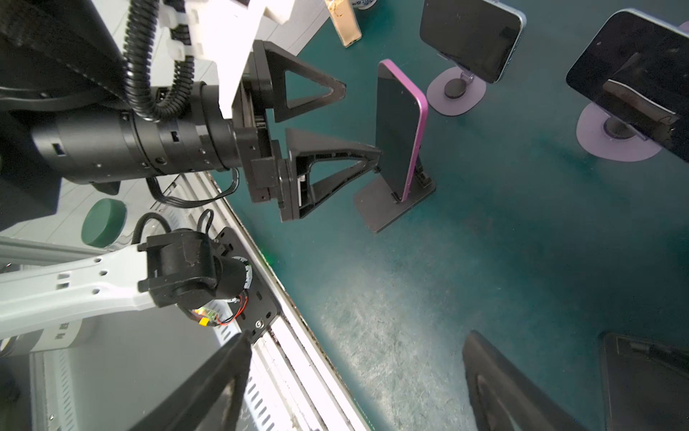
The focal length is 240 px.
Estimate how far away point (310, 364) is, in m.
0.343
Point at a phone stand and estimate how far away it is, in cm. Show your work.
Location: (455, 92)
Edge pixels: (437, 76), (473, 107)
Size in pixels = √((473 - 437)² + (107 - 76)²) = 48 px
Real size ≈ 8.1 cm
Distance from the camera = focal length × real size / size in pixels = 240 × 8.1 / 48 = 40.5 cm
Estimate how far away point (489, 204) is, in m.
0.323
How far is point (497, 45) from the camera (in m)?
0.278
